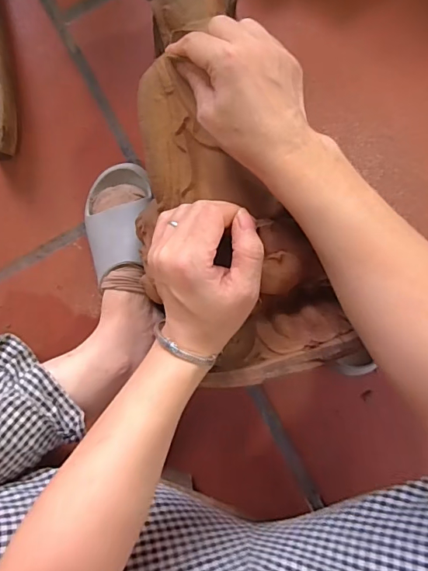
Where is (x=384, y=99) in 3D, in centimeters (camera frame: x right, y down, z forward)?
(21.7, -24.3, 56.8)

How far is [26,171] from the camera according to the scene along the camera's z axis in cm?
52.8

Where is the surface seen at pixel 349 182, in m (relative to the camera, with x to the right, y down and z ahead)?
(0.086, -0.069, 0.291)

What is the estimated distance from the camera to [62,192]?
0.540 meters

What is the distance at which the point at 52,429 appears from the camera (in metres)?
0.428

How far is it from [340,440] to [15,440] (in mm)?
377

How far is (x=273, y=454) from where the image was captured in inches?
23.18

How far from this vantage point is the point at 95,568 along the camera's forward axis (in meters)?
0.316

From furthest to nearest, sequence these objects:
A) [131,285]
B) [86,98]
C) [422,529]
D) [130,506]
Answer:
[86,98], [131,285], [422,529], [130,506]

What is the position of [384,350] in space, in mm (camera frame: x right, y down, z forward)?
(104, 37, 304)

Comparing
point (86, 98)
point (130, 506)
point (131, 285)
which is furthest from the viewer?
point (86, 98)

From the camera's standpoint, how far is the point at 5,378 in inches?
16.47

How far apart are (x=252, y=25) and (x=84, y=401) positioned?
36.8 centimetres

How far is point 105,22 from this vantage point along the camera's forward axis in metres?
0.522

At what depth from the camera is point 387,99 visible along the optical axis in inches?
22.36

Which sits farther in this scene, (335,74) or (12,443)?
(335,74)

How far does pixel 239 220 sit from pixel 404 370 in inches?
5.42

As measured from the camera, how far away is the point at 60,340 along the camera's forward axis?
0.555 metres

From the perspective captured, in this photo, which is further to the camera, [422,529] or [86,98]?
[86,98]

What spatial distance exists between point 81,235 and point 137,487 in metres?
0.319

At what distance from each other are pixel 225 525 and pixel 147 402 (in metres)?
0.195

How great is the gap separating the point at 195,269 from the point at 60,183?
0.325 m

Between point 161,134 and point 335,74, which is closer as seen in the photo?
point 161,134
